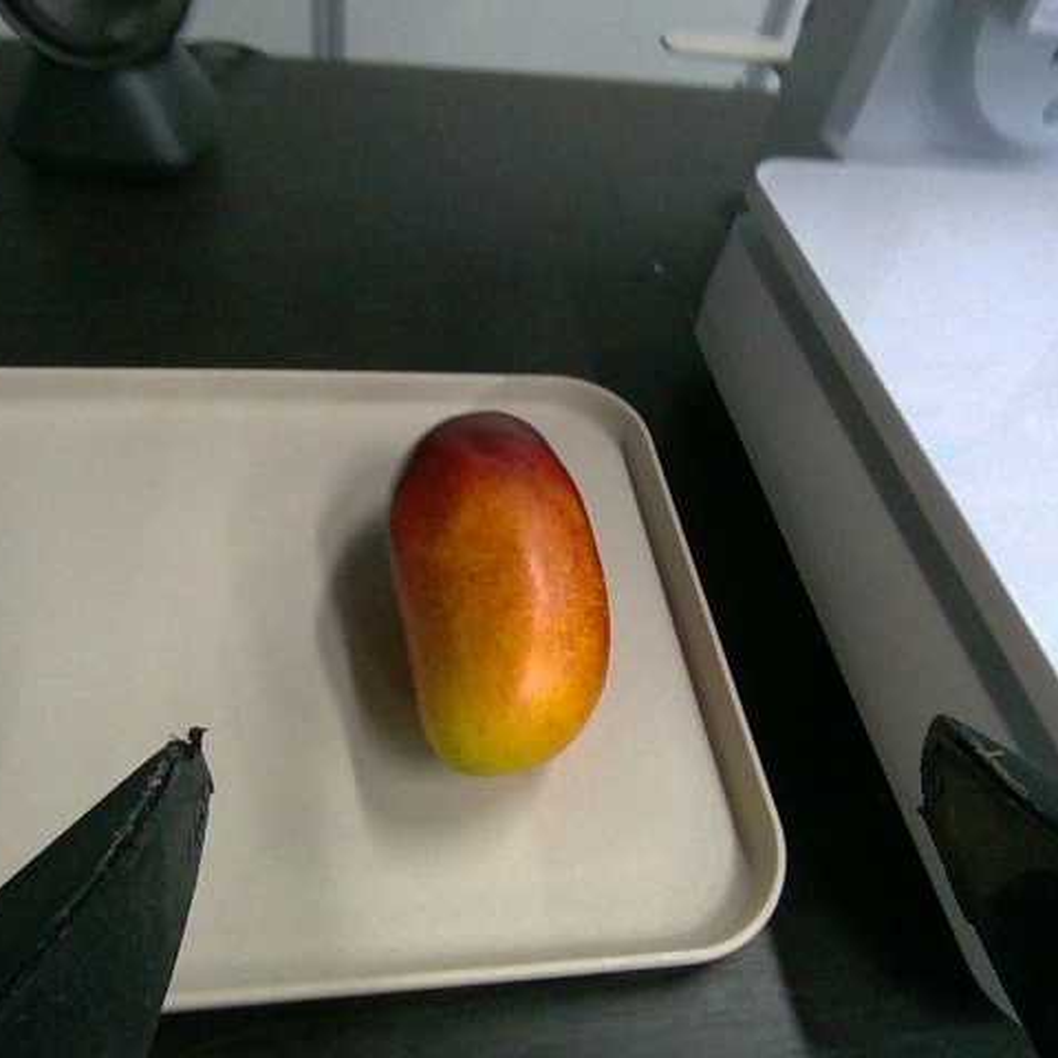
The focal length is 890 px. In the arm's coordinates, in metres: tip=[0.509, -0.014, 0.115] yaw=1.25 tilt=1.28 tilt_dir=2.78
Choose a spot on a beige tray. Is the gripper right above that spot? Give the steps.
Beige tray: pixel (20, 594)
Going straight down, the gripper lands at: (456, 1056)
Error right in the image ≈ -0.137 m
Error up in the image ≈ 0.126 m
Image right, in the arm's axes = (cos(yaw), sin(yaw)) = (cos(1.25), sin(1.25)) = (0.315, 0.949)
Image up, in the arm's axes = (-sin(yaw), cos(yaw)) = (-0.949, 0.315)
Move = error right × image right + error up × image up = -0.137 × (0.315, 0.949) + 0.126 × (-0.949, 0.315) = (-0.163, -0.090) m
New position = tip + move = (0.509, -0.014) + (-0.163, -0.090) = (0.346, -0.104) m
Length of the move = √((-0.163)² + (-0.090)²) = 0.186 m
Lined up (within 0.02 m)? 0.186 ≥ 0.02, so no
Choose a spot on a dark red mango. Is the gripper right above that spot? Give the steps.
Dark red mango: pixel (501, 594)
Going straight down, the gripper lands at: (456, 1056)
Error right in the image ≈ 0.006 m
Error up in the image ≈ 0.092 m
Image right, in the arm's axes = (cos(yaw), sin(yaw)) = (cos(1.25), sin(1.25)) = (0.315, 0.949)
Image up, in the arm's axes = (-sin(yaw), cos(yaw)) = (-0.949, 0.315)
Move = error right × image right + error up × image up = 0.006 × (0.315, 0.949) + 0.092 × (-0.949, 0.315) = (-0.085, 0.035) m
New position = tip + move = (0.509, -0.014) + (-0.085, 0.035) = (0.424, 0.021) m
Length of the move = √((-0.085)² + 0.035²) = 0.092 m
Lined up (within 0.02 m)? 0.092 ≥ 0.02, so no
